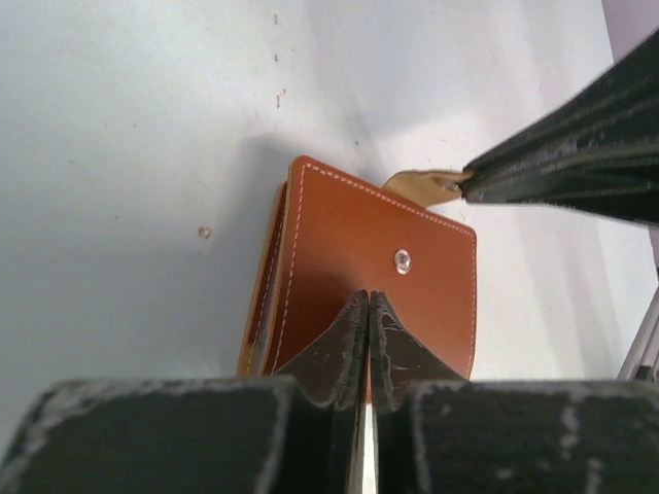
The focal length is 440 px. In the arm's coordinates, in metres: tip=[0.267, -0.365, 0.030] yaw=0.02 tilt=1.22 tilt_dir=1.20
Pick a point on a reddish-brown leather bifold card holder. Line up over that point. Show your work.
Reddish-brown leather bifold card holder: at (344, 225)
Where the gripper would land: (322, 303)
Error right in the picture ≈ -0.010 m, ignoring height (the point only appears right of the landing spot because of the viewpoint)
Error up in the picture ≈ 0.025 m
Picture right, in the arm's axes = (cos(yaw), sin(yaw)) = (cos(0.02), sin(0.02)) = (1.000, 0.020)
Picture up, in the arm's axes = (-sin(yaw), cos(yaw)) = (-0.020, 1.000)
Move = error right * picture right + error up * picture up = -0.010 * (1.000, 0.020) + 0.025 * (-0.020, 1.000) = (-0.011, 0.025) m
Target = tip + move = (0.267, -0.365) + (-0.011, 0.025) = (0.256, -0.340) m
Length of the move = sqrt((-0.011)^2 + 0.025^2) = 0.027 m
Lined up before the move (within 0.02 m)? 0.027 >= 0.02, so no
